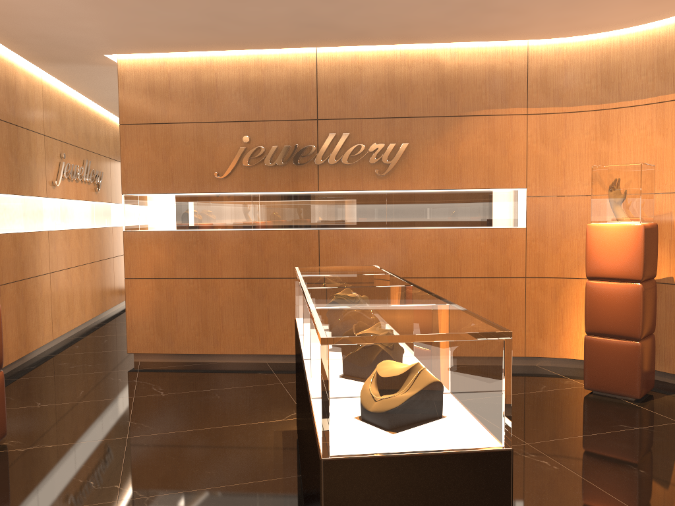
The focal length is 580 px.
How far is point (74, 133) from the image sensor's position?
26.5 ft

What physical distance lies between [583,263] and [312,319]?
178 inches

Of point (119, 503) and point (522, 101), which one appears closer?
point (119, 503)

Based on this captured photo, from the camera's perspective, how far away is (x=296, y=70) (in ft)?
20.0

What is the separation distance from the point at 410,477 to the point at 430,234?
4433 millimetres

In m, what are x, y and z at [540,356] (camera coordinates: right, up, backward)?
(2.11, -1.08, -6.07)

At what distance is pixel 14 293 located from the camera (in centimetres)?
617

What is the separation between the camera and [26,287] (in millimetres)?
6458

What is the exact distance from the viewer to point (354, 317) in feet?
6.87

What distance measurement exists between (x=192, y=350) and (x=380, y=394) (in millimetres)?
4935

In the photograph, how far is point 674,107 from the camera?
208 inches

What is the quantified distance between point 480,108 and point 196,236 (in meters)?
3.27

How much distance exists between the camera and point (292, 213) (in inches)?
244

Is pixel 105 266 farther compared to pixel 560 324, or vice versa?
pixel 105 266

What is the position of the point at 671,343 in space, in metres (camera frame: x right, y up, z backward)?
(3.07, -0.83, -5.38)

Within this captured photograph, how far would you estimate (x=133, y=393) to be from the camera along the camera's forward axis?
5305 mm

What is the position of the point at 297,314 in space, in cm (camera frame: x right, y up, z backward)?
(-26, -41, -385)

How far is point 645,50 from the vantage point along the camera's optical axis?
17.9ft

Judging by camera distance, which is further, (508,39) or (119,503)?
(508,39)

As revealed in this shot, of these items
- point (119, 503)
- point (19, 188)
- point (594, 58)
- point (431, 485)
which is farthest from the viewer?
point (19, 188)

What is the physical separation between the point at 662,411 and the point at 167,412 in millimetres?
3989

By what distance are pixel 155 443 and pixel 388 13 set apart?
390 cm

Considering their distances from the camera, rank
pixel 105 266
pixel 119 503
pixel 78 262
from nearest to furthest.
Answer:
pixel 119 503 → pixel 78 262 → pixel 105 266
